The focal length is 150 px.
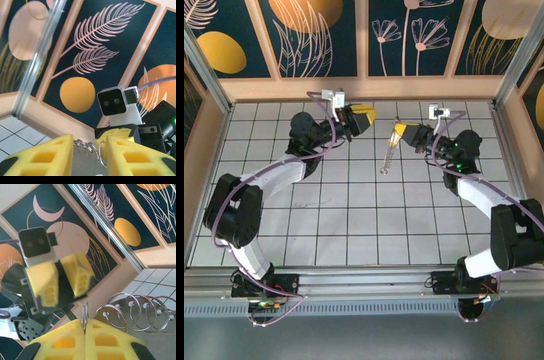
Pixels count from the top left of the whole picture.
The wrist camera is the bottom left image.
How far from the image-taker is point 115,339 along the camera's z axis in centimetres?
6.9

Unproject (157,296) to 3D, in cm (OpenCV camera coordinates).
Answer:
(27.3, 9.4, 57.5)

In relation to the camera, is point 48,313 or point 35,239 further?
point 35,239

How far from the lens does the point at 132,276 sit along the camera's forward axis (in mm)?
902

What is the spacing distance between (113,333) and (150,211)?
594mm

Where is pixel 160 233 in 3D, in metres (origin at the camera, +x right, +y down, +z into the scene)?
(0.295, -0.155, 0.598)

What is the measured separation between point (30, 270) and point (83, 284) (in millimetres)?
65

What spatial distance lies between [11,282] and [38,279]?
0.498ft

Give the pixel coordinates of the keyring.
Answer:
[140, 310]

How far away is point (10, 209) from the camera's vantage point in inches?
28.14

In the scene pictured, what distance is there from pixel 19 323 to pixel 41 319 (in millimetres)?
49

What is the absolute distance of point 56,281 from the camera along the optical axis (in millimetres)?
146

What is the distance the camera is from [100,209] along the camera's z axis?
2.612ft

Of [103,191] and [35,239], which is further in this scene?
[103,191]

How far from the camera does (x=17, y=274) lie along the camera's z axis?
0.27 m

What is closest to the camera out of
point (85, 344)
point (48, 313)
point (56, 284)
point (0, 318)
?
point (85, 344)

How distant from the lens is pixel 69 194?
791 millimetres

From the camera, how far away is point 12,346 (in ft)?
2.41
